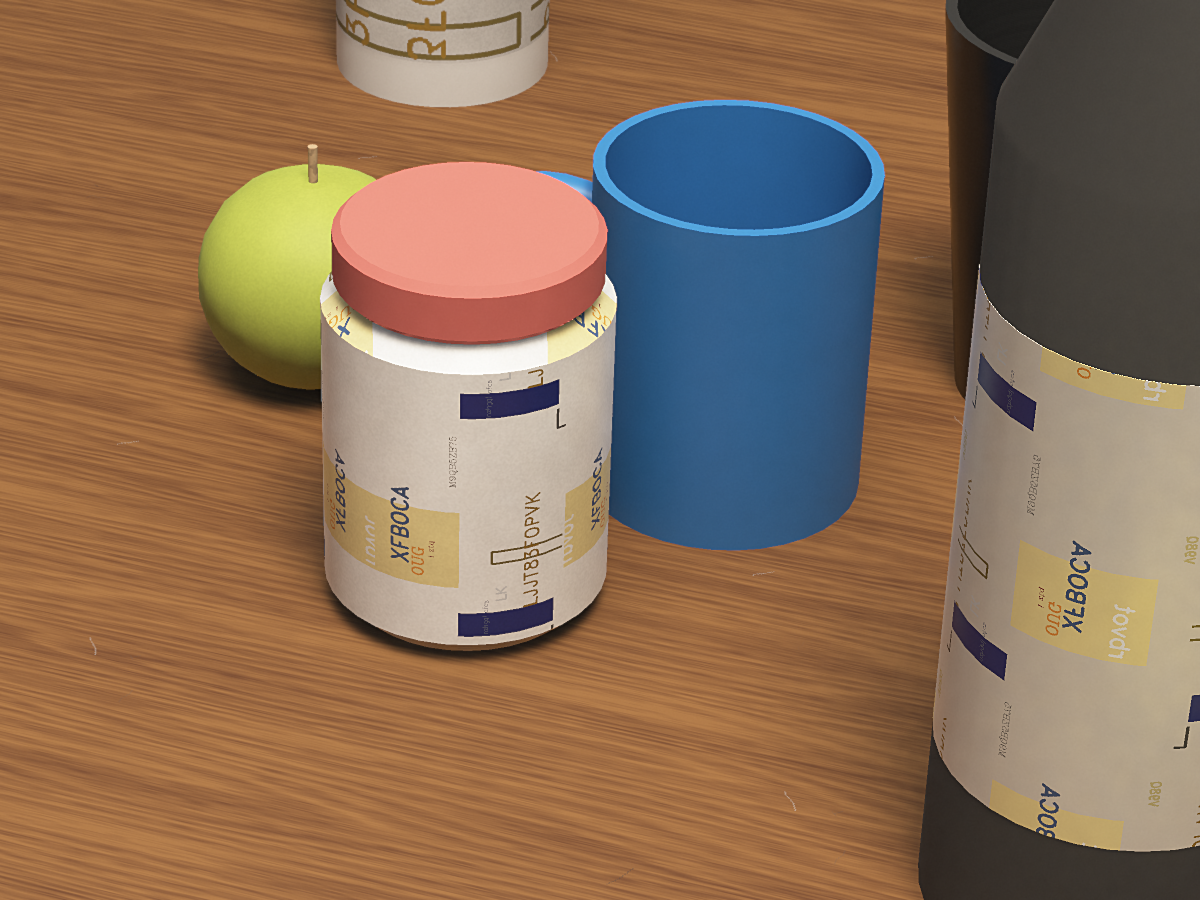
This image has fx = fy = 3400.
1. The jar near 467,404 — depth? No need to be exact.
763 mm
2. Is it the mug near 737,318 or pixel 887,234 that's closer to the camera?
the mug near 737,318
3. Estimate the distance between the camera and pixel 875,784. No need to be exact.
768 mm
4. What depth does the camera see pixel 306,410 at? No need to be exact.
896 mm
